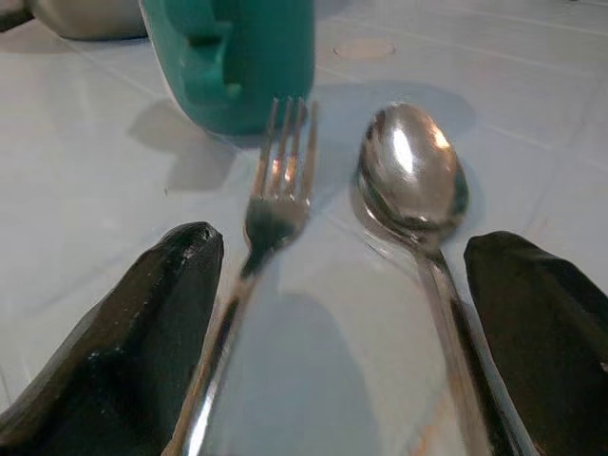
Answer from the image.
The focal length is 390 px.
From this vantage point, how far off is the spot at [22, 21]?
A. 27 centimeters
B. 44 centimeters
B
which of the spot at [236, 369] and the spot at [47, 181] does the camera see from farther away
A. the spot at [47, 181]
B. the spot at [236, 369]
A
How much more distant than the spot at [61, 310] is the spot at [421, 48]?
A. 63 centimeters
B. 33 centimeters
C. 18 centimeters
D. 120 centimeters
C
